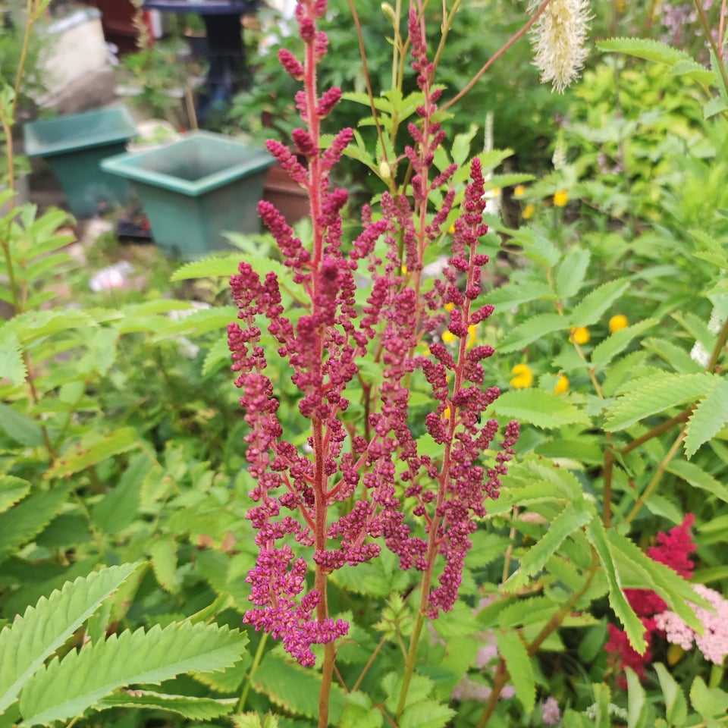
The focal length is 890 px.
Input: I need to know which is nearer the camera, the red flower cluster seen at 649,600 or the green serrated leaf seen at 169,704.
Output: the green serrated leaf
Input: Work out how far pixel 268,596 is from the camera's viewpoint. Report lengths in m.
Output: 0.485 m
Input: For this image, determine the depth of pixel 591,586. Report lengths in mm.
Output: 669 mm
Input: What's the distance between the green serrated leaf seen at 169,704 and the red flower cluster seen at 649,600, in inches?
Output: 16.2 in
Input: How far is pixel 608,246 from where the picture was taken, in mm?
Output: 1076 mm
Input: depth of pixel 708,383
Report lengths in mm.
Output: 527 mm
